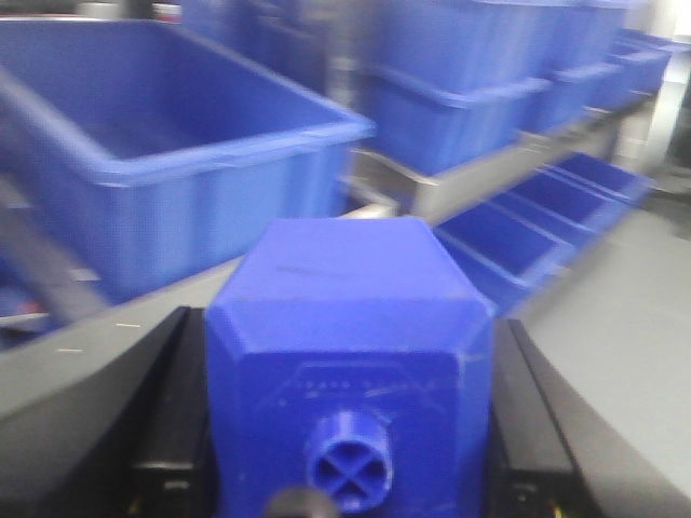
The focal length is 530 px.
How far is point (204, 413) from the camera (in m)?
0.087
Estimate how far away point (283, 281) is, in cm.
9.2
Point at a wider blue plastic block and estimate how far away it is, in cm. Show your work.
Position in the image: (349, 331)
Edges: (207, 367), (490, 367)
Size in pixels = 490 − 207 = 283 px
Actual size ≈ 4.3 cm
Depth = focal length × actual size / size in pixels = 530 × 4.3 / 283 = 8.1 cm
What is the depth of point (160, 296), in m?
0.579
